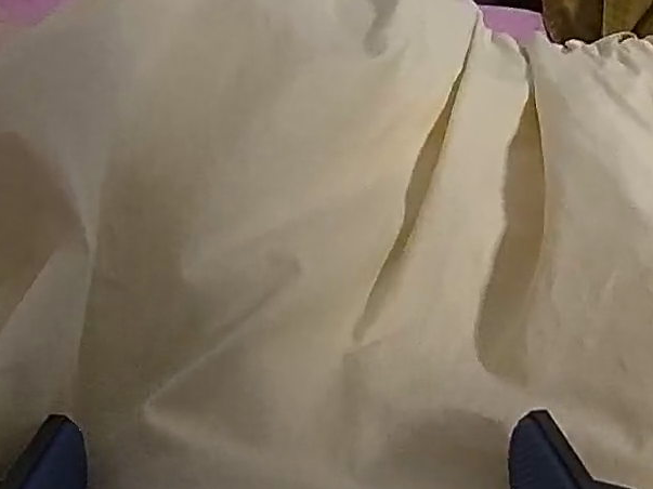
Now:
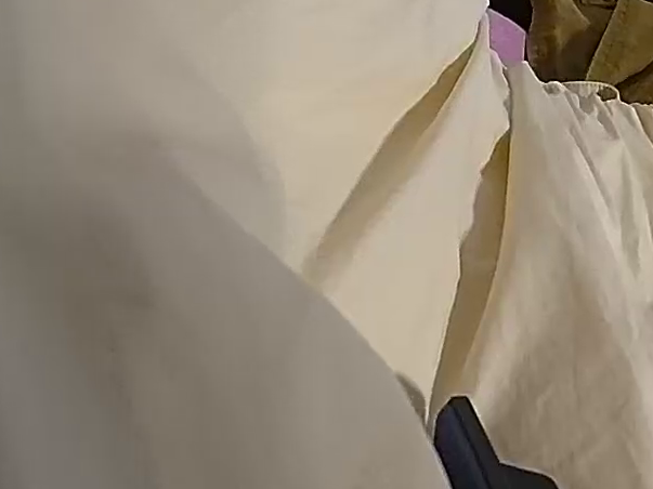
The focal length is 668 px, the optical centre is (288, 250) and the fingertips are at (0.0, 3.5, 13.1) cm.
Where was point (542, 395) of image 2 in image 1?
[616, 312]
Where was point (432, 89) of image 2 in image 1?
[444, 107]
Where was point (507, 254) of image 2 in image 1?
[553, 203]
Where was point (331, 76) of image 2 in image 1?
[355, 155]
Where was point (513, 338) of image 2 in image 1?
[576, 272]
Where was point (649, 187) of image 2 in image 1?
out of view
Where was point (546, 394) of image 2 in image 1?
[620, 310]
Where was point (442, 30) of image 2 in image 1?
[437, 60]
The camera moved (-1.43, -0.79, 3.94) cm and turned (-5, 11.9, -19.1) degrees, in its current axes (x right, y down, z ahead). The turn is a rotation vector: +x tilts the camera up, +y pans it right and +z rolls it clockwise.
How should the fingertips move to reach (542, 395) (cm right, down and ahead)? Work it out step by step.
Same point in image 1: (616, 312)
Lens distortion: noticeable, but triangulation still works here
Corrected for the turn = (616, 312) rotated by (5, -11.9, 19.1) degrees = (433, 326)
Disparity in x = 433 - 542 = -109 px
Pixels from centre = 433 - 288 = 145 px
Depth = (focal length * move right - pixels from centre * move ahead) / disparity = (668 * (-1.43) - 145 * 3.94) / (-109) = (-955.24 - 571.3) / (-109) = -1526.54 / (-109) = 14.0 cm
Right of the camera ≈ 5.7 cm
Down from the camera ≈ 3.3 cm
Offset = (right, down, depth) - fingertips = (5.7, 3.3, 14.0) - (0.0, 3.5, 13.1) = (5.7, -0.2, 0.9) cm
Between the fingers? no
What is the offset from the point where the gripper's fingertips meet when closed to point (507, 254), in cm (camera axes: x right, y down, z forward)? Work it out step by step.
Same point in image 1: (553, 203)
Lens distortion: noticeable, but triangulation still works here
Corrected for the turn = (553, 203) rotated by (5, -11.9, 19.1) degrees = (416, 212)
Disparity in x = 416 - 507 = -91 px
Pixels from centre = 416 - 288 = 128 px
Depth = (focal length * move right - pixels from centre * move ahead) / disparity = (668 * (-1.43) - 128 * 3.94) / (-91) = (-955.24 - 504.32) / (-91) = -1459.56 / (-91) = 16.0 cm
Right of the camera ≈ 5.4 cm
Down from the camera ≈ 0.1 cm
Offset = (right, down, depth) - fingertips = (5.4, 0.1, 16.0) - (0.0, 3.5, 13.1) = (5.4, -3.4, 2.9) cm
Between the fingers? no
